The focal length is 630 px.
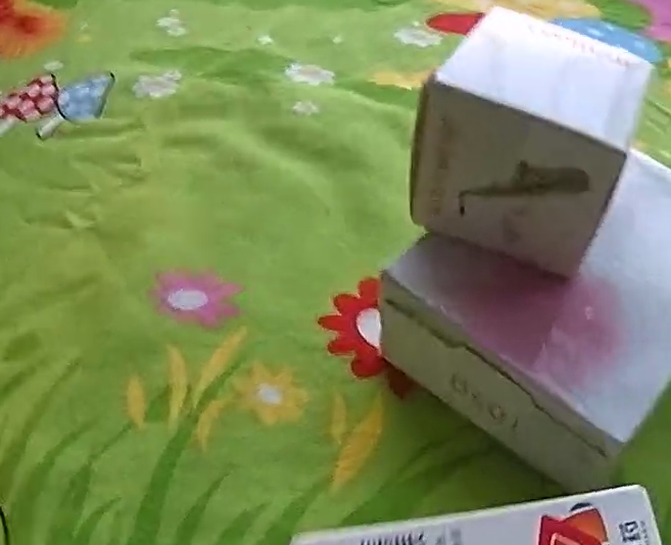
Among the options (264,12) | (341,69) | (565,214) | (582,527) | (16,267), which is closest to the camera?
(582,527)

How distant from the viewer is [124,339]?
17.1 cm

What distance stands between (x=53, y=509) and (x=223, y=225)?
9.7 cm

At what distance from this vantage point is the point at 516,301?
0.132 m

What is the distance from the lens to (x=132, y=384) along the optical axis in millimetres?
162

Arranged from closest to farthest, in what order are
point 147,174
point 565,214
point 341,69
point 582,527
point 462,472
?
point 582,527, point 565,214, point 462,472, point 147,174, point 341,69

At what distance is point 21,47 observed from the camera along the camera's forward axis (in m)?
0.284

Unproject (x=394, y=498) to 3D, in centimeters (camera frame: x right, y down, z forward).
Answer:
(1.3, 5.2, 14.0)

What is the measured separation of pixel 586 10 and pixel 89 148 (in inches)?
9.51

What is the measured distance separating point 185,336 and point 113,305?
2.7 cm

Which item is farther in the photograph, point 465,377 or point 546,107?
point 465,377

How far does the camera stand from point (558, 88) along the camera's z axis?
0.379 feet

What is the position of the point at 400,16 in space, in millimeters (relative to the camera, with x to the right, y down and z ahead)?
(24, -120, 277)

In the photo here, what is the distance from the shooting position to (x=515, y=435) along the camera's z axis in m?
0.136

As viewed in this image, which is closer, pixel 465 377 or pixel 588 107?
pixel 588 107

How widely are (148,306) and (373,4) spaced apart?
18.7 centimetres

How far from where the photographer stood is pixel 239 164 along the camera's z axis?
0.695 feet

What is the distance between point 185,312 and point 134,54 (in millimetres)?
151

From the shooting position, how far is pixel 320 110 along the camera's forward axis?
8.99 inches

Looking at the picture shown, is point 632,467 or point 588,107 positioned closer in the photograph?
point 588,107

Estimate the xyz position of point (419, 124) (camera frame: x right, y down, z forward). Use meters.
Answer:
(0.016, -0.030, 0.125)

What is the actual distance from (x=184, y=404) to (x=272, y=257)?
0.168 feet

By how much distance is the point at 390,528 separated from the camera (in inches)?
3.86
